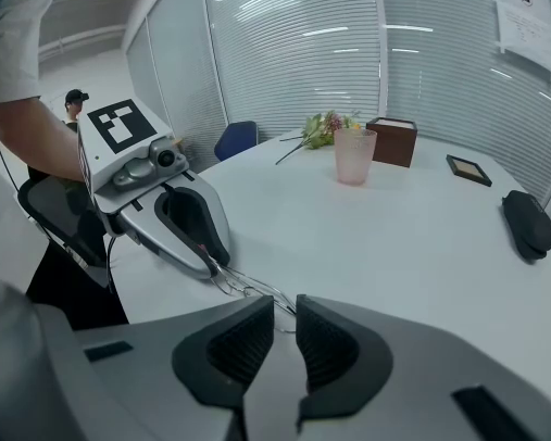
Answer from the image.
### Tell me the depth offset from the brown box near 391,141 to the spot at pixel 407,110. (in mm)
roughly 208 millimeters

### In terms of distance to the camera, which is greater: the spot at pixel 311,148 or the spot at pixel 286,93?
the spot at pixel 286,93

### Distance between the brown box near 391,141 and the pink cup near 354,155 please
(in mm)
roughly 172 millimeters

### Can you tell how far the pink cup near 354,155 is from the camera (mm)?
roughly 256 millimeters

### Find the distance between the spot at pixel 330,156 and the camera. (in mm)
roughly 435 millimeters

